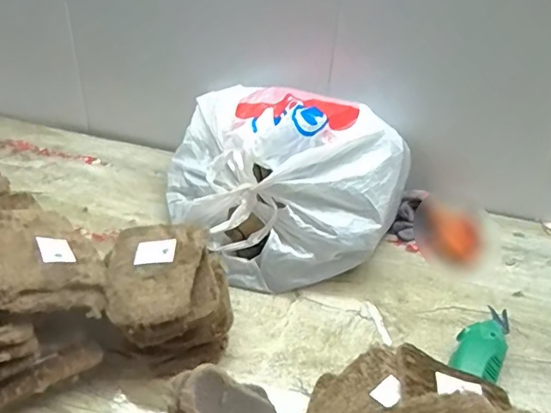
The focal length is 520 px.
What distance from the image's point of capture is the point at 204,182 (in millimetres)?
675

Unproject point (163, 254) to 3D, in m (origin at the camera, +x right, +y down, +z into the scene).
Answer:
(-0.114, 0.048, 0.530)

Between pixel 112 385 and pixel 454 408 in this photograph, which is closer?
pixel 454 408

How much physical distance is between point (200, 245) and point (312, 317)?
6.26 inches

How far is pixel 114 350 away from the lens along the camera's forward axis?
52.5cm

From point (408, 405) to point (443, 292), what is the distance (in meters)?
0.269

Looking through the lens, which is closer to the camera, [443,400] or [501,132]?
[443,400]

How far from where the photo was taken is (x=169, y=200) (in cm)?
71.1

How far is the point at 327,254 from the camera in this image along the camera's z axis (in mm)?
616

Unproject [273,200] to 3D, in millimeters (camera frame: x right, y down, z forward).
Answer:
(-3, -8, 612)

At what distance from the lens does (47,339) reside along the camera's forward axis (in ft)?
1.596

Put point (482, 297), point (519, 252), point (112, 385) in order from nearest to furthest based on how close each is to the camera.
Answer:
point (112, 385) < point (482, 297) < point (519, 252)

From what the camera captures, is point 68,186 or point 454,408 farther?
point 68,186

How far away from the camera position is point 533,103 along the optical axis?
2.262ft

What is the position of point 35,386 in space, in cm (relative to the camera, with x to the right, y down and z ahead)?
(-21.2, 16.0, 46.2)

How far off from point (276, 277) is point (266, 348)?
0.090m

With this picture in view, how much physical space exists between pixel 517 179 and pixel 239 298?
439 mm

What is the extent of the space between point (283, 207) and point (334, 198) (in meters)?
0.061

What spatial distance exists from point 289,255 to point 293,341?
9.7cm

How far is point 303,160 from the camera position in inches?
23.99

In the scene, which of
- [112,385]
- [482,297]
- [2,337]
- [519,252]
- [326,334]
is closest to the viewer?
[2,337]

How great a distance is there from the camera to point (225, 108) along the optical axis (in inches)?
28.99

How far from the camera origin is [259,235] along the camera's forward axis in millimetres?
619
